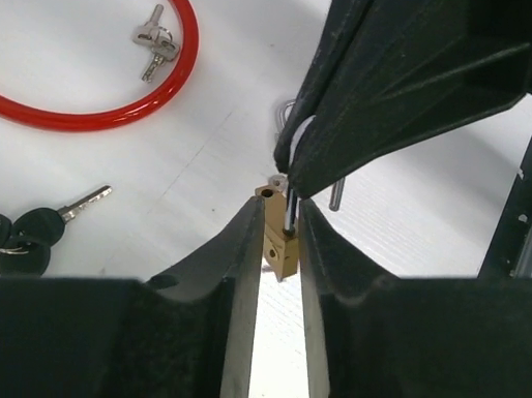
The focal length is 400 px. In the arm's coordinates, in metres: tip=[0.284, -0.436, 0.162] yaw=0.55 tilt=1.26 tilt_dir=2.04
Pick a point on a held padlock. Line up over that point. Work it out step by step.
Held padlock: pixel (285, 257)
Spot straight below the gripper: (279, 206)
Error right in the image ≈ 0.005 m
Error up in the image ≈ -0.017 m
Image right, in the arm's axes = (cos(yaw), sin(yaw)) = (cos(0.55), sin(0.55)) = (0.853, 0.523)
Image up, in the arm's axes = (-sin(yaw), cos(yaw)) = (-0.523, 0.853)
Move = error right * image right + error up * image up = 0.005 * (0.853, 0.523) + (-0.017) * (-0.523, 0.853) = (0.013, -0.012) m
Goal = tip + move = (0.284, -0.436) + (0.013, -0.012) = (0.297, -0.448) m
Length of the move = sqrt(0.013^2 + (-0.012)^2) = 0.018 m
Lined up to begin with (within 0.02 m)? 0.018 < 0.02, so yes
